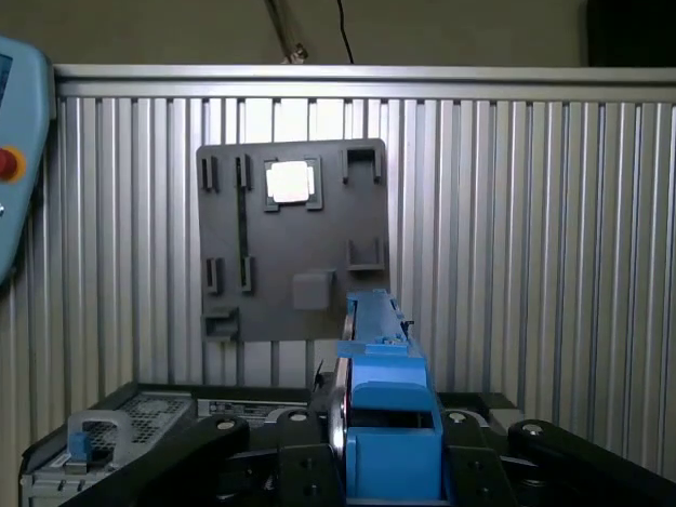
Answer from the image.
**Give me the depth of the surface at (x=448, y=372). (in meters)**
0.472m.

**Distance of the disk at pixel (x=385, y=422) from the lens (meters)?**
0.109m.

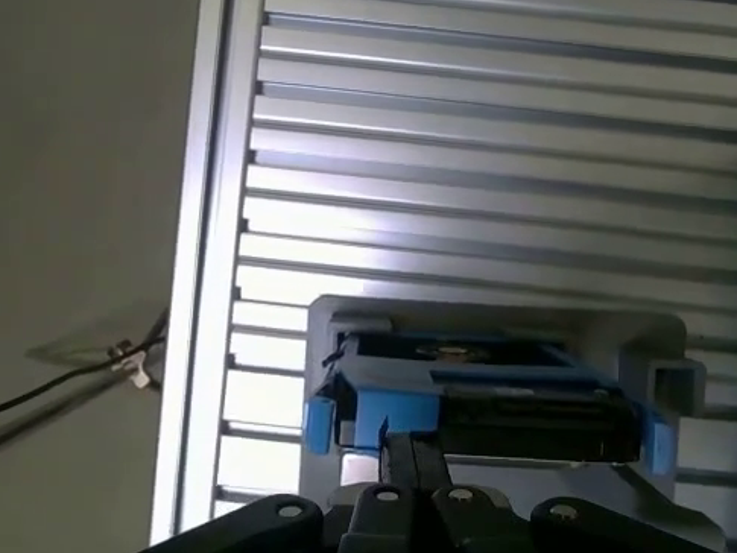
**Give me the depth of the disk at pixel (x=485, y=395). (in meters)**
0.201m.

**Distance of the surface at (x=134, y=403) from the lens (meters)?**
1.162m.

